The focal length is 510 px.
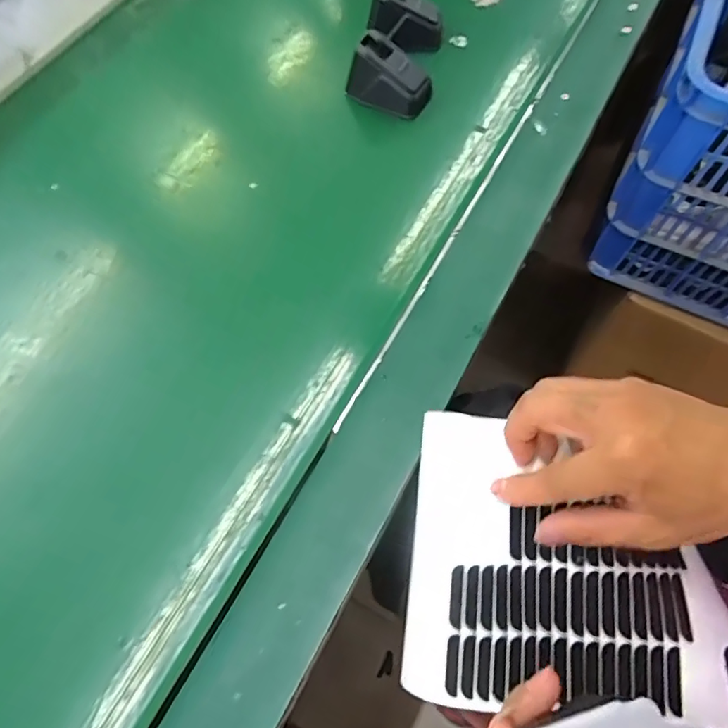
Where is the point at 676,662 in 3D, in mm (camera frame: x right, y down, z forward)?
(178, 170, 279)

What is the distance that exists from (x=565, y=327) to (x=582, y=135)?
64.1 cm

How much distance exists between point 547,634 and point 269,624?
23.33 inches

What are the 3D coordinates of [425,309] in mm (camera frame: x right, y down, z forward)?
(43, -38, 348)

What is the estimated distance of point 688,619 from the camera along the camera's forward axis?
28.5 centimetres

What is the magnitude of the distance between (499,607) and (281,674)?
58.2cm

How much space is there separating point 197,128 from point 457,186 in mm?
1018

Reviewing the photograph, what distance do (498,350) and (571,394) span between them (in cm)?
75.1

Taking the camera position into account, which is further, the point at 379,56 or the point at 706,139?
the point at 706,139

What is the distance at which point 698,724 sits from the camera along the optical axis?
0.272m

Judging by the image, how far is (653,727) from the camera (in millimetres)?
206

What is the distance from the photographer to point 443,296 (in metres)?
0.348

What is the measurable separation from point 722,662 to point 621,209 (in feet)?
1.744

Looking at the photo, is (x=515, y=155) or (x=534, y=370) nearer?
(x=515, y=155)

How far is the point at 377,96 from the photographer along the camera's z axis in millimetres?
420

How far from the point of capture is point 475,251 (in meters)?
0.360

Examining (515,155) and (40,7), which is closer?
(515,155)

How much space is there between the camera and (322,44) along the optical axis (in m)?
1.028

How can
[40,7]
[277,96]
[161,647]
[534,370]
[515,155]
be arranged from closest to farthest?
1. [161,647]
2. [515,155]
3. [40,7]
4. [534,370]
5. [277,96]

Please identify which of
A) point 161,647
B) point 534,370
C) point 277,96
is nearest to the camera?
point 161,647

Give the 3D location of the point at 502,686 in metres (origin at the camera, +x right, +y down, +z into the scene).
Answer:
(0.079, 0.184, 0.283)

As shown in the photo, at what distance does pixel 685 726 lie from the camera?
0.272 m

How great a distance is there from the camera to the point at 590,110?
0.412 meters
